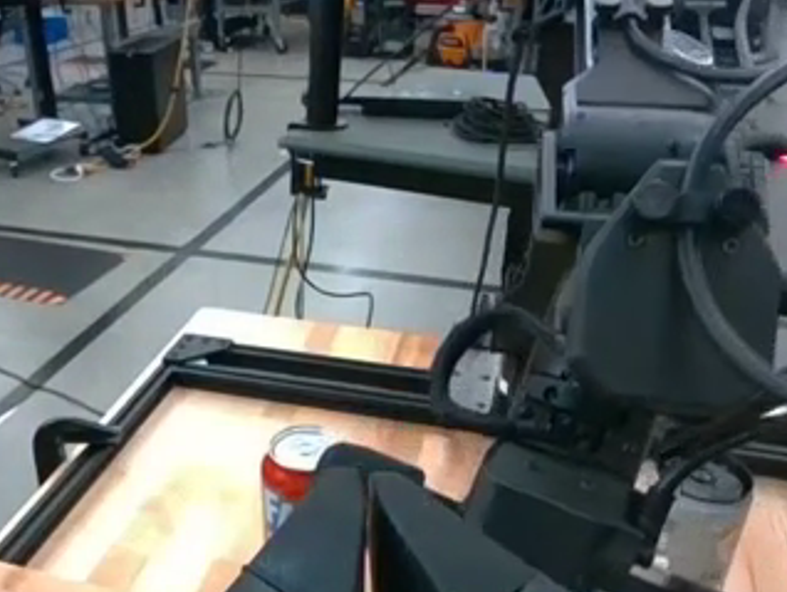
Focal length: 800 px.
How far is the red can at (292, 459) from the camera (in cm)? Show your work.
Physical size ≈ 7.1 cm
Edges: (263, 515), (311, 426)
Size in the image = √((311 − 263)² + (515 − 426)²) = 101 px
Distance from the camera = focal length × physical size ÷ size in the image = 800 × 7.1 ÷ 101 = 56.2 cm
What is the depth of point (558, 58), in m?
0.51
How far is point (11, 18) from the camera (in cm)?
480.1
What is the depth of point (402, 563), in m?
0.08
